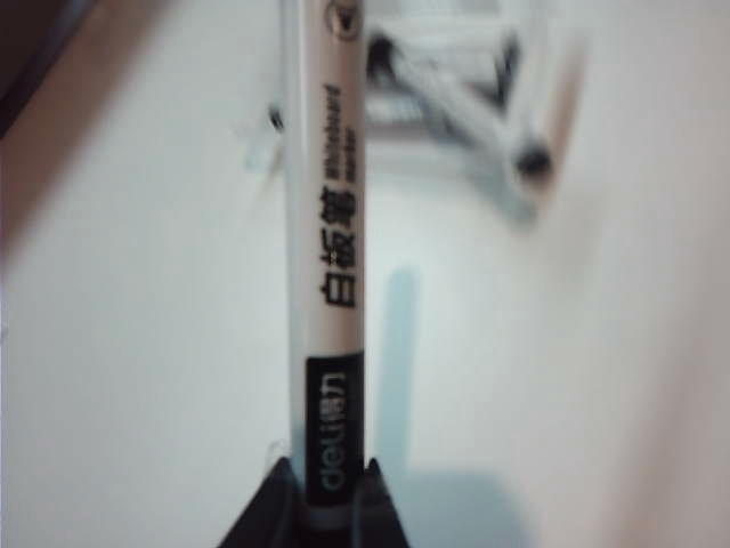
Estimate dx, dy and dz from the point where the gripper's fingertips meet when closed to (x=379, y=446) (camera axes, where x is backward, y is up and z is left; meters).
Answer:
(-0.140, -0.040, -0.011)

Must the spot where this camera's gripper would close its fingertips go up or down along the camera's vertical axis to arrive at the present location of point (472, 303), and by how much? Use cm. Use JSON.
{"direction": "up", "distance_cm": 2.5}

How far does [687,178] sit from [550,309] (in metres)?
0.088

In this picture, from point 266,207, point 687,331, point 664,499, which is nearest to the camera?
point 664,499

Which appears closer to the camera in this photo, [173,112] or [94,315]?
[94,315]

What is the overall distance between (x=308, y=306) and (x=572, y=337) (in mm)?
171

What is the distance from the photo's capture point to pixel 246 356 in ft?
0.901

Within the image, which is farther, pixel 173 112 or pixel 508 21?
pixel 173 112

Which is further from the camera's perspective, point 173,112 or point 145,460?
point 173,112

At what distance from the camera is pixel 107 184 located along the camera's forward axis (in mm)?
369

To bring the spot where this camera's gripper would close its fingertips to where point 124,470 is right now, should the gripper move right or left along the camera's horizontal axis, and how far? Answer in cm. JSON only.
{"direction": "left", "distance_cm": 11.9}

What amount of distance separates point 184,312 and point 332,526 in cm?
24.5

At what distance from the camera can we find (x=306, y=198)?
0.091 m

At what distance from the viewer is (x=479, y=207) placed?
269mm

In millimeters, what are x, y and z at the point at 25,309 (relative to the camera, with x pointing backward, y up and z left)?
(-340, -23, 228)

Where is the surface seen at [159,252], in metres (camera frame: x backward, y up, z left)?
(-0.326, 0.014, 0.135)

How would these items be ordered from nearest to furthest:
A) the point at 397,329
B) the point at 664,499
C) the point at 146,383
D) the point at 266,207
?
the point at 664,499 → the point at 397,329 → the point at 146,383 → the point at 266,207

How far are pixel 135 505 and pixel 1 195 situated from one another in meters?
0.286

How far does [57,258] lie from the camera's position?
1.155ft

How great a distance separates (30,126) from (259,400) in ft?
1.118

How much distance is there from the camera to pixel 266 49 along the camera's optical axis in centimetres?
37.4

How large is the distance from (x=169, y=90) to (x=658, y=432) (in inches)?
15.03

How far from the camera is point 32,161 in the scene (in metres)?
0.410

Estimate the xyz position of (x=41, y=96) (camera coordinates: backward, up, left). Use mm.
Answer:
(-446, 154, 286)

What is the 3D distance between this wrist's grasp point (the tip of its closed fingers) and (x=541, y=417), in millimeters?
150

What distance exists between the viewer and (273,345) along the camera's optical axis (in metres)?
0.273

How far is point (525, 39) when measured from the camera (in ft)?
0.984
